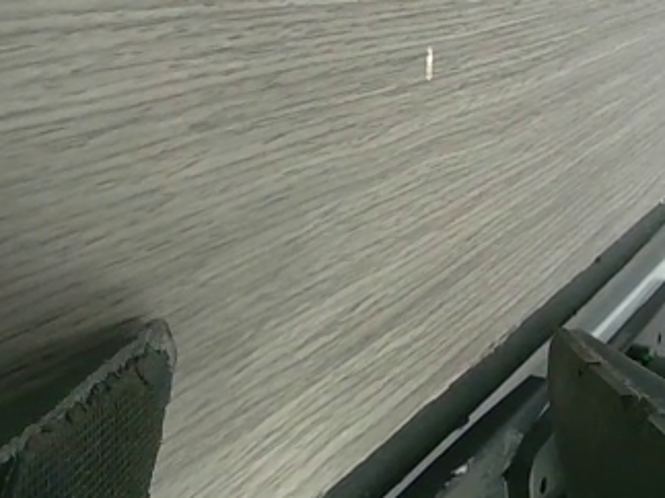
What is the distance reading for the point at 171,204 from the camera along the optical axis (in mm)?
152

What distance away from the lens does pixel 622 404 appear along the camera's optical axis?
4.10 inches

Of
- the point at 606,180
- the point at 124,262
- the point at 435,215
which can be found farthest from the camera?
the point at 606,180

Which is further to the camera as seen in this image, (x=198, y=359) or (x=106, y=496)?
(x=198, y=359)

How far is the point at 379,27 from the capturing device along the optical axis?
0.199 meters

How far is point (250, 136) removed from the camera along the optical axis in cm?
16.7

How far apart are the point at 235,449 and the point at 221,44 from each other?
0.083m

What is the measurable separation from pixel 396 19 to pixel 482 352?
4.40 inches

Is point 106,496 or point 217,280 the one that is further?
point 217,280

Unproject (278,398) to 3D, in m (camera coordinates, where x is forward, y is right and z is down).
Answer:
(0.182, -0.012, 0.033)

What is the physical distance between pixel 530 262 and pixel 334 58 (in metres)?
0.129

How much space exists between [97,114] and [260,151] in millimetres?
40

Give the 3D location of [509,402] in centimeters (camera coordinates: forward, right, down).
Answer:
(28.6, 6.3, 5.5)

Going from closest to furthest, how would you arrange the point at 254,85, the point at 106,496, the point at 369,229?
1. the point at 106,496
2. the point at 254,85
3. the point at 369,229

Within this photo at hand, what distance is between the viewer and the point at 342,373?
199 millimetres

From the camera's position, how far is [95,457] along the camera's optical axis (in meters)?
0.111

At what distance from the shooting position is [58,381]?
11.5 cm

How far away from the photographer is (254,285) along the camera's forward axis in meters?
0.171

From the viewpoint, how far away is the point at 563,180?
30.1 cm

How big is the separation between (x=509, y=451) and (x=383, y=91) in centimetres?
14.1

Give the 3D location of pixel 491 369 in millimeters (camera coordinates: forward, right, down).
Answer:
(273, 54, 41)

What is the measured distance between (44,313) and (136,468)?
1.15 inches

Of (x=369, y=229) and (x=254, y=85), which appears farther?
(x=369, y=229)
